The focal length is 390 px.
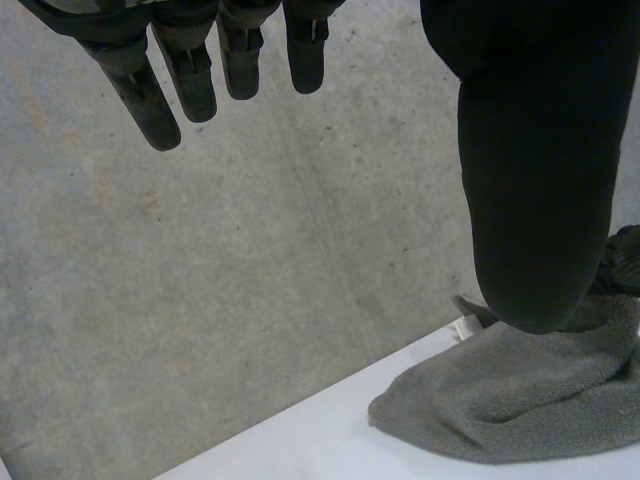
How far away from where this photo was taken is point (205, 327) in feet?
2.109

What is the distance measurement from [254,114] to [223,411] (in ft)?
1.647

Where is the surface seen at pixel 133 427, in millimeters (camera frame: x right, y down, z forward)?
(-295, 290, 613)

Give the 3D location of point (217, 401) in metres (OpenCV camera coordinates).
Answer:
(-0.172, 0.263, 0.648)

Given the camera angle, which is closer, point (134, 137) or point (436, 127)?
point (134, 137)

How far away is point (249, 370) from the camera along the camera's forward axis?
66.3 centimetres

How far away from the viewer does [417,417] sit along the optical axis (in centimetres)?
48.1

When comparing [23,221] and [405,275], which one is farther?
[405,275]

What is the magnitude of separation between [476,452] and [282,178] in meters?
0.485

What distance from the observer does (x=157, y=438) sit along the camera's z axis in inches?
24.51

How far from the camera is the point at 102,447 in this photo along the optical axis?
1.973ft

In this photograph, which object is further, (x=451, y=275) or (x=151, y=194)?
(x=451, y=275)

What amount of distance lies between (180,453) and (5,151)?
0.532 metres

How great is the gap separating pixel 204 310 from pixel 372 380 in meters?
0.303

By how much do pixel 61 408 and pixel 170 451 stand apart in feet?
0.580

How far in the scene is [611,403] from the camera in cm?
37.1

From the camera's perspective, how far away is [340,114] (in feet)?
2.320

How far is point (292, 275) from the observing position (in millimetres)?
683

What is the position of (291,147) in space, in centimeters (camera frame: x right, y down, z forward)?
(-5.1, -16.7, 68.3)

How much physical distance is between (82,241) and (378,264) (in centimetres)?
49.0

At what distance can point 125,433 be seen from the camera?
24.02 inches
